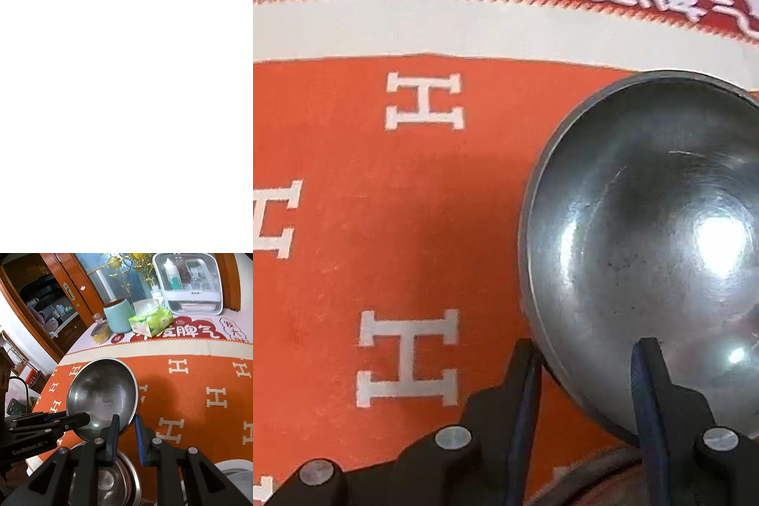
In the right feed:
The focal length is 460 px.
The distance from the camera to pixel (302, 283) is 8 in.
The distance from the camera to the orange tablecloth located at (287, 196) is 9 in.
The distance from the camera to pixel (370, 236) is 9 in.
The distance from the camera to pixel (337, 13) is 11 in.
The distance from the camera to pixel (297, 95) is 10 in.
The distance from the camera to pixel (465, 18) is 12 in.
